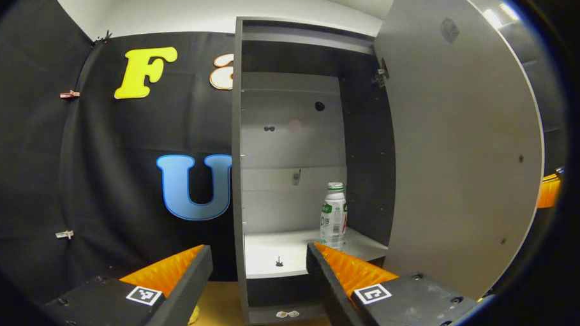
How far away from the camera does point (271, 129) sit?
2.134 feet

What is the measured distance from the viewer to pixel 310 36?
0.415 m

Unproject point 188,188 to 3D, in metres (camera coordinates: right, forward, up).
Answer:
(-0.389, 0.717, -0.119)

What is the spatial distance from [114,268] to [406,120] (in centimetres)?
124.1

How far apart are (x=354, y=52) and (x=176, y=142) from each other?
0.719 meters

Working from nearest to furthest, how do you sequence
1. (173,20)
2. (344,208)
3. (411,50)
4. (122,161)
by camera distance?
1. (411,50)
2. (344,208)
3. (122,161)
4. (173,20)

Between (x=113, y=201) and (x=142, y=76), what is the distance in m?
0.629

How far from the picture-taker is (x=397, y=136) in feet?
1.401

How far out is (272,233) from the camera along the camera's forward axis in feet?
2.044

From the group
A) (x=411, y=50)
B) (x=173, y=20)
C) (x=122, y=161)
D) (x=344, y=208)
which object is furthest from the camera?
(x=173, y=20)

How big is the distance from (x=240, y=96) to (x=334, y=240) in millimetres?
428

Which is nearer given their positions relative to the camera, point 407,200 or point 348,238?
point 407,200

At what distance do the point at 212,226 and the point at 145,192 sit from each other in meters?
0.315

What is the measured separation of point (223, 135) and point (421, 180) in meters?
0.706

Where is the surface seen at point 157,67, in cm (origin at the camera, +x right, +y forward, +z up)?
(-57.1, 66.6, 47.8)

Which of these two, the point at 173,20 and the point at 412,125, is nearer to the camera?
the point at 412,125

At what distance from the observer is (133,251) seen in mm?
604

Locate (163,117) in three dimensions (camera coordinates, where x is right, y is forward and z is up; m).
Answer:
(-0.502, 0.685, 0.204)

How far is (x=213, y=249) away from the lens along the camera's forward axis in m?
0.736

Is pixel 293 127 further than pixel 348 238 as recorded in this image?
Yes

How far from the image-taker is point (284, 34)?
1.299ft

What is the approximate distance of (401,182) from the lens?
42.2 centimetres

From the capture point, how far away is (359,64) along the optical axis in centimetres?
53.0
